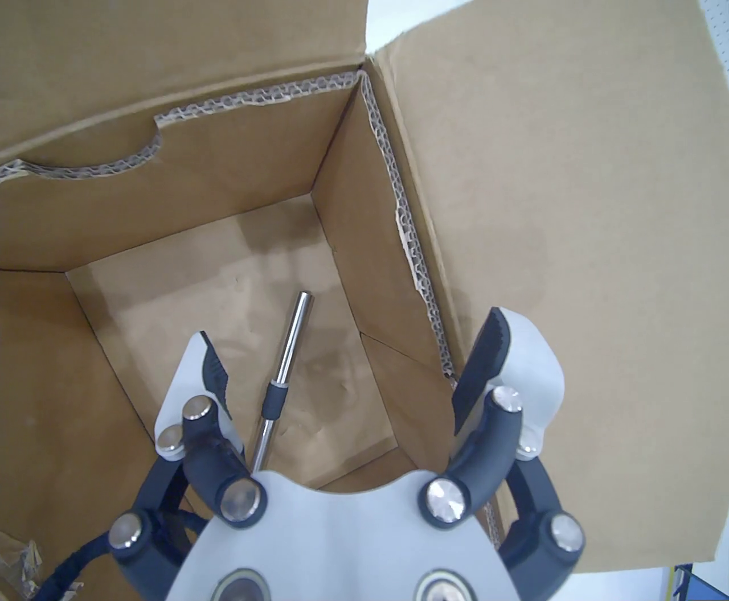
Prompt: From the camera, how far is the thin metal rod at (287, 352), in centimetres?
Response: The camera is 25.1 cm from the thin metal rod at (287, 352).

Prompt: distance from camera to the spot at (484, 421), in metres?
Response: It's about 0.070 m away.

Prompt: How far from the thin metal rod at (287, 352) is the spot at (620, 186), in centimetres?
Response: Estimated: 24.3 cm.

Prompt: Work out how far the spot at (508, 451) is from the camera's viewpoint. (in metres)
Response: The depth is 0.065 m.

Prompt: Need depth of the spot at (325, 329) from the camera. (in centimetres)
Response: Approximately 27.4 cm.

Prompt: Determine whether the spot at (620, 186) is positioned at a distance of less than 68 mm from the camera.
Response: no

